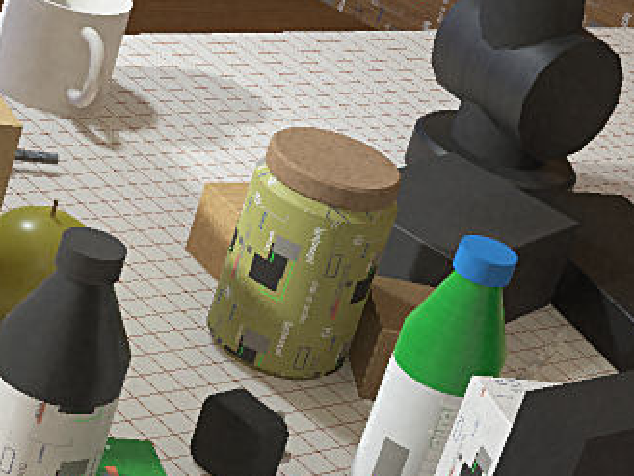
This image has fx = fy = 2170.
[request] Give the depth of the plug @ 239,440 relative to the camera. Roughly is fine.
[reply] approx. 1.1 m
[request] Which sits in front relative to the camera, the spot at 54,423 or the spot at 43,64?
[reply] the spot at 54,423
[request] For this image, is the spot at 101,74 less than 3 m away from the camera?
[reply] yes
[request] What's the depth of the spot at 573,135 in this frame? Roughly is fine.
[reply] approx. 1.6 m
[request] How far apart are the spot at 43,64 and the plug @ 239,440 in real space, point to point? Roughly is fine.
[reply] approx. 0.5 m
